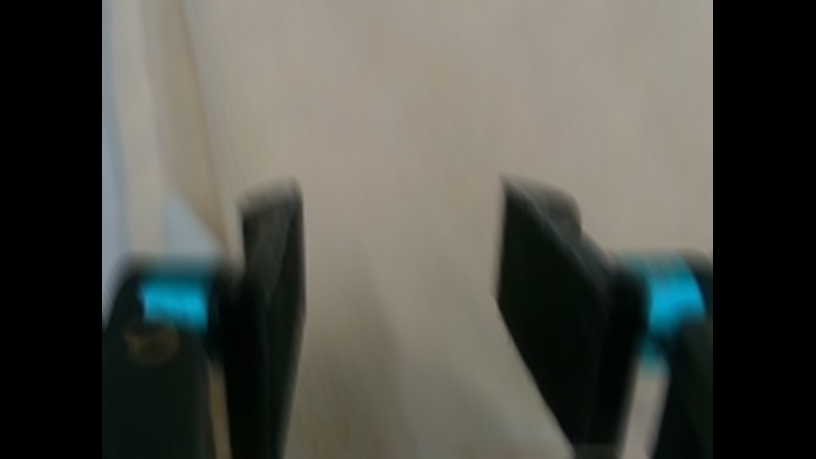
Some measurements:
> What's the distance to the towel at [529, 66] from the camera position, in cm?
20.1
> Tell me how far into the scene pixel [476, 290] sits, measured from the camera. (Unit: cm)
15.7
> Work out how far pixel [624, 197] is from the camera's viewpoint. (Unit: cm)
17.1
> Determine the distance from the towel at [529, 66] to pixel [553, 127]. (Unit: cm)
2.7
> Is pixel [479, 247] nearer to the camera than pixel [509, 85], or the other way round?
pixel [479, 247]
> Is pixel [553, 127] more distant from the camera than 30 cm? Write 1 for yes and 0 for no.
0
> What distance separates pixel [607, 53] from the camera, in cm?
20.3
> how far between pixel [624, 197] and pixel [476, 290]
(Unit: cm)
5.0
